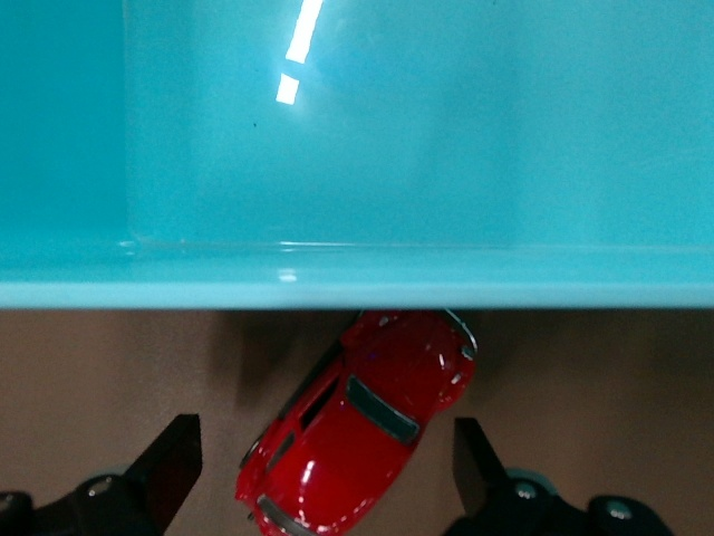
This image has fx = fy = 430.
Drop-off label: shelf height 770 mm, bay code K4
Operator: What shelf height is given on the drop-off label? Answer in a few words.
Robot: 770 mm
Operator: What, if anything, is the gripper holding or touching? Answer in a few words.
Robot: Nothing
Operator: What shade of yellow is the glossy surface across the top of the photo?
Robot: It isn't yellow; the glossy surface across the top is light blue.
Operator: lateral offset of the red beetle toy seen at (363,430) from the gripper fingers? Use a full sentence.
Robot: To be in line with the red beetle toy seen at (363,430), the fingertips should slide 0.012m to the right.
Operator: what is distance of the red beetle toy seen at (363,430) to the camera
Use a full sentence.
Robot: From the lens, the red beetle toy seen at (363,430) is about 0.148m away.
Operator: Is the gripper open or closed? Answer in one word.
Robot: Open
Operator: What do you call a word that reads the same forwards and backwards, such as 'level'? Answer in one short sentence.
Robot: It is called a palindrome.
